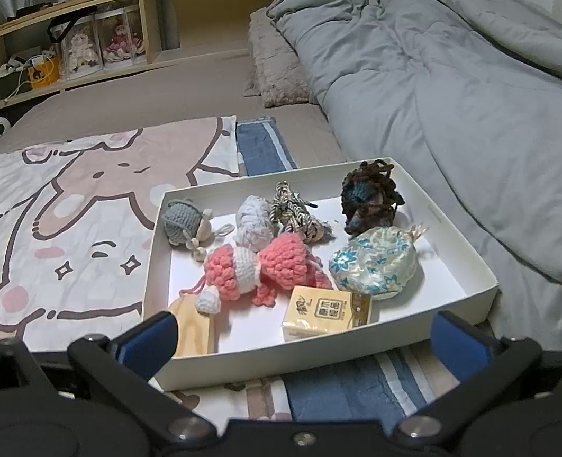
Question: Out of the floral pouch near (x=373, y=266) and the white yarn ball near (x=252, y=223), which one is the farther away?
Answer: The white yarn ball

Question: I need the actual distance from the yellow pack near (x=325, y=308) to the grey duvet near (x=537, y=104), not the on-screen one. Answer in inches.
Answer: Approximately 15.0in

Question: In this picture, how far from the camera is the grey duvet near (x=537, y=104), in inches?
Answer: Approximately 16.4in

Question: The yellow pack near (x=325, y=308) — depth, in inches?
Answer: Approximately 13.6in

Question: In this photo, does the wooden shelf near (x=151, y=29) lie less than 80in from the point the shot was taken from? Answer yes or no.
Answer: Yes

